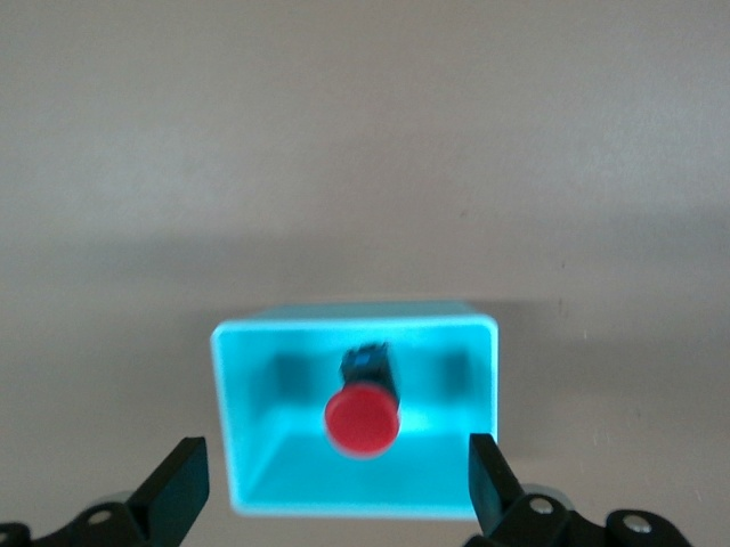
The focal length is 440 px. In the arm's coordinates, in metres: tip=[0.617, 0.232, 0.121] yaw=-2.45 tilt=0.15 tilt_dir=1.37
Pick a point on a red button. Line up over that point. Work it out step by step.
Red button: pixel (363, 418)
Going straight down, the gripper lands at: (362, 378)
Offset right in the picture ≈ 0.002 m
Offset up in the picture ≈ -0.016 m
Picture right, in the arm's axes = (cos(yaw), sin(yaw)) = (cos(-2.45), sin(-2.45)) = (-0.770, -0.638)
Picture up, in the arm's axes = (-sin(yaw), cos(yaw)) = (0.638, -0.770)
Move = offset right × picture right + offset up × picture up = 0.002 × (-0.770, -0.638) + (-0.016) × (0.638, -0.770) = (-0.012, 0.011) m
Target = tip + move = (0.617, 0.232) + (-0.012, 0.011) = (0.605, 0.243) m
Length of the move = √((-0.012)² + 0.011²) = 0.016 m
Lined up already (within 0.02 m)? 0.016 < 0.02, so yes
